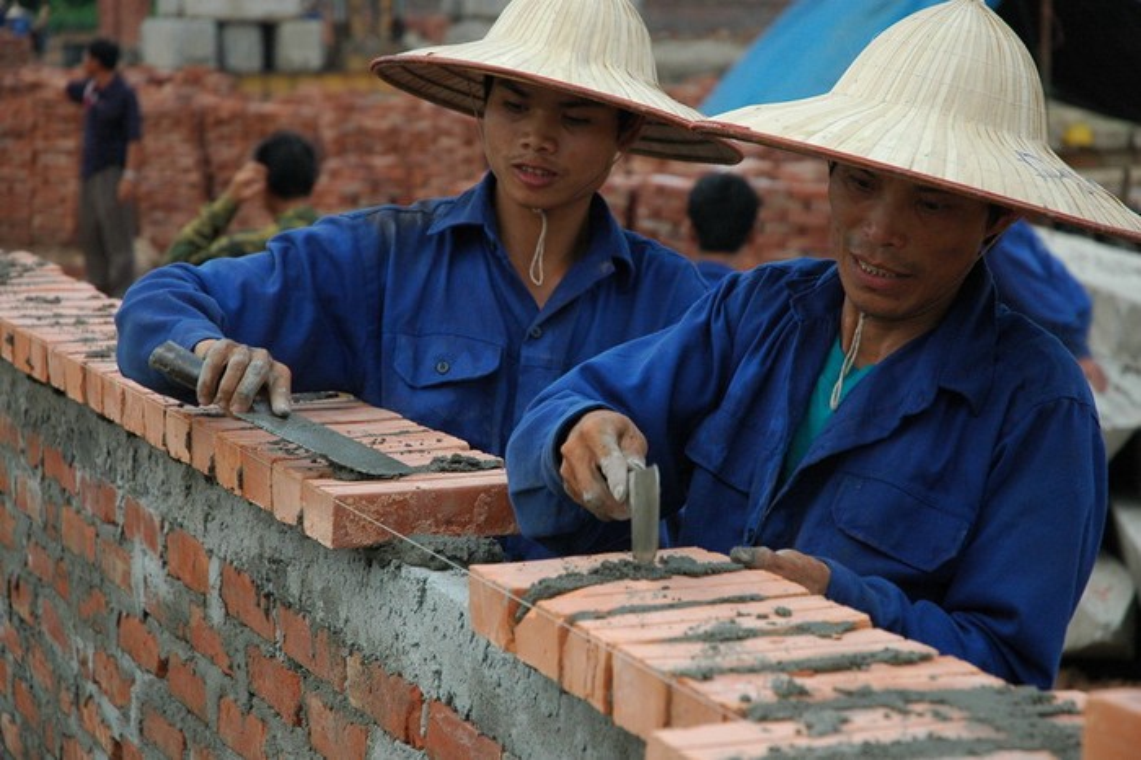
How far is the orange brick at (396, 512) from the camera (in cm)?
299.2
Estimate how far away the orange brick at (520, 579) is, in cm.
246.9
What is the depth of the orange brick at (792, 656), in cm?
214.5
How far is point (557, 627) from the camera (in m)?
2.373
